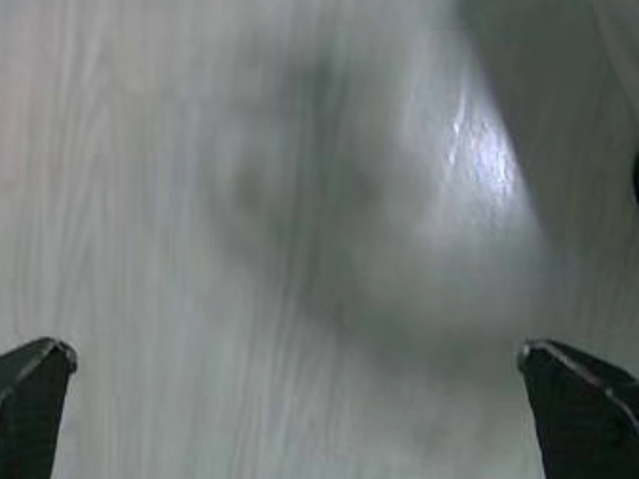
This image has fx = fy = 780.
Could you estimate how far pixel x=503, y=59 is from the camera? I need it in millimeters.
That's 476 mm.
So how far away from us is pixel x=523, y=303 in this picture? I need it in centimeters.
Looks like 48.7 cm.
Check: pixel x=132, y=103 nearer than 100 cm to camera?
yes
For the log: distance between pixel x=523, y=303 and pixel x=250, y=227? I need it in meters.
That's roughly 0.179 m.
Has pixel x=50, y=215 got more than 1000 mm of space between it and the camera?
no
